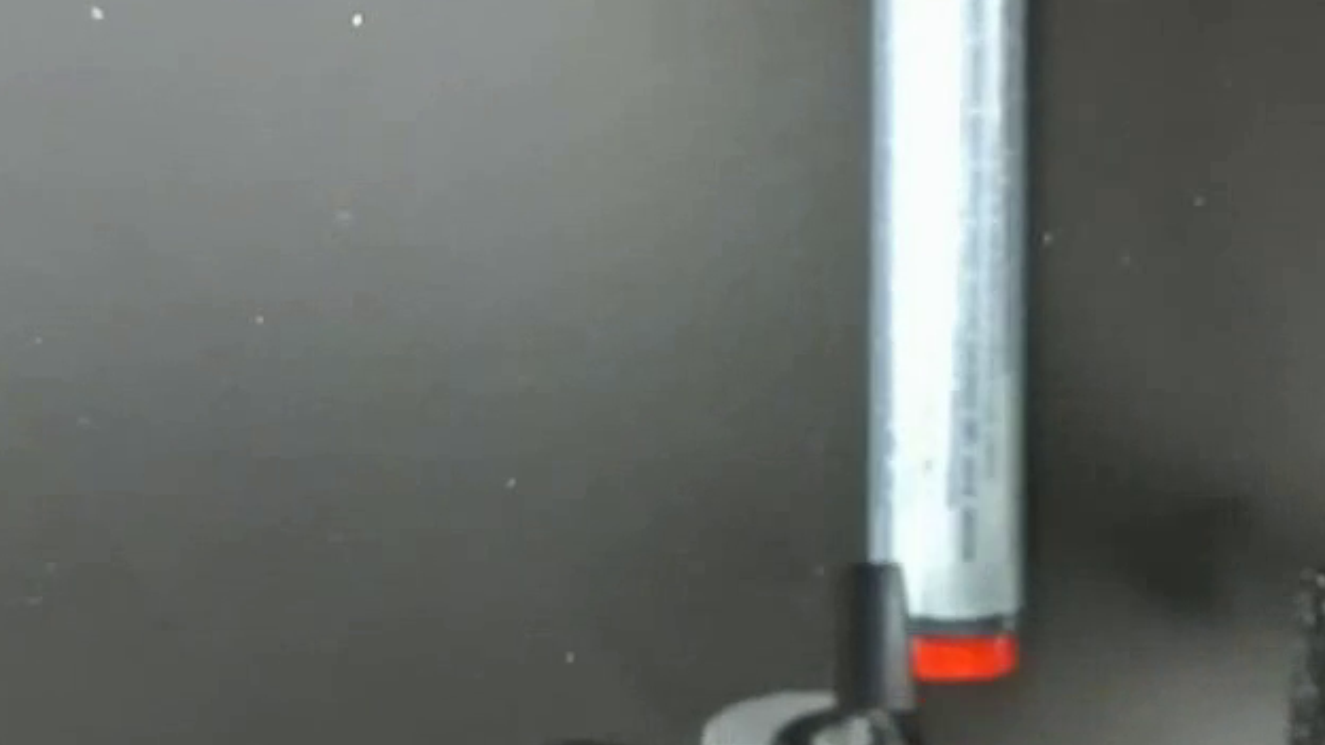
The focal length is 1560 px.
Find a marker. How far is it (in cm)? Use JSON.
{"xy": [922, 81], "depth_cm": 18.2}
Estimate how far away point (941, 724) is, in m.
0.200
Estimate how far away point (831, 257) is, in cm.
19.4
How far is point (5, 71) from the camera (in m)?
0.193
